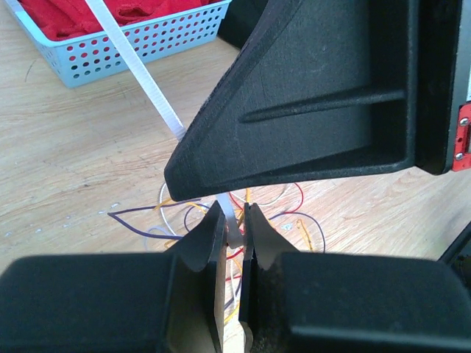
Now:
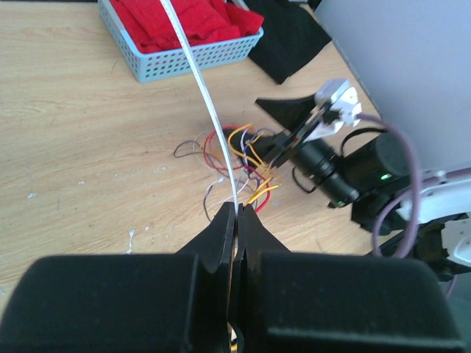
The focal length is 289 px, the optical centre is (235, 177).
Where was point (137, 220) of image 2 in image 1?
hidden
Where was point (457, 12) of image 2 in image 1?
out of view
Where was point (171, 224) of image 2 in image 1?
hidden
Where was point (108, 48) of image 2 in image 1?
[19, 48]
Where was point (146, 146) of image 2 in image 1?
[85, 177]
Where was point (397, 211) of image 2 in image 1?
out of view
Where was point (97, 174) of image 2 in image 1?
[6, 235]
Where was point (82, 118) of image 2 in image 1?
out of view
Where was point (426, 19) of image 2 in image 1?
out of view
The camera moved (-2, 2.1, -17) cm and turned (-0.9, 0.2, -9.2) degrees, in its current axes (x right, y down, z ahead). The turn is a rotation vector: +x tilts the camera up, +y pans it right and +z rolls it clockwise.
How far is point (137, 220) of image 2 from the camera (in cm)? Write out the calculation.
In image 1: hidden, so can't triangulate
Depth: about 45.7 cm
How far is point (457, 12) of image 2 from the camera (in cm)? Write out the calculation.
In image 1: out of view, so can't triangulate
Depth: about 65.1 cm
